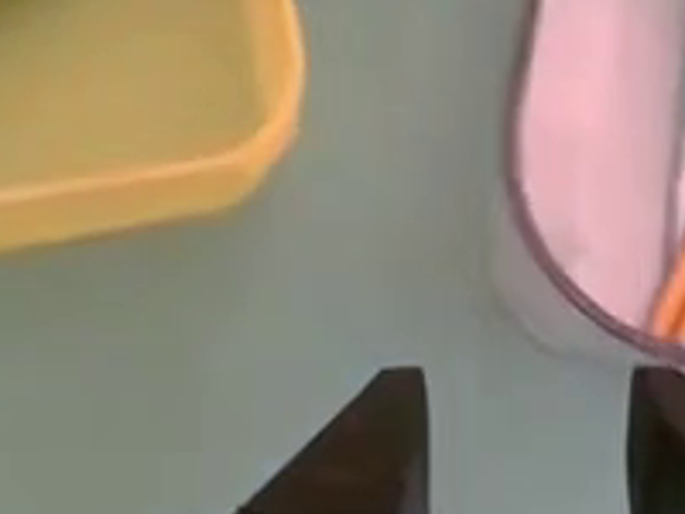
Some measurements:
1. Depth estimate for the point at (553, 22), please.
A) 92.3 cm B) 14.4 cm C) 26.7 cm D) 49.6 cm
C) 26.7 cm
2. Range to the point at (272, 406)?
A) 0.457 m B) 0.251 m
B) 0.251 m
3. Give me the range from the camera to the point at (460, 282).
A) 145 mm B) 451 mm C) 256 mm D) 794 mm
C) 256 mm
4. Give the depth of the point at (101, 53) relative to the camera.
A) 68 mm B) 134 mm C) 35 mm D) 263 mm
D) 263 mm
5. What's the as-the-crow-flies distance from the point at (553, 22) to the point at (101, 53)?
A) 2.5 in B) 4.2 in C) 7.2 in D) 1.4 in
B) 4.2 in
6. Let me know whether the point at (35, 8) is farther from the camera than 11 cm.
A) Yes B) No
A) Yes
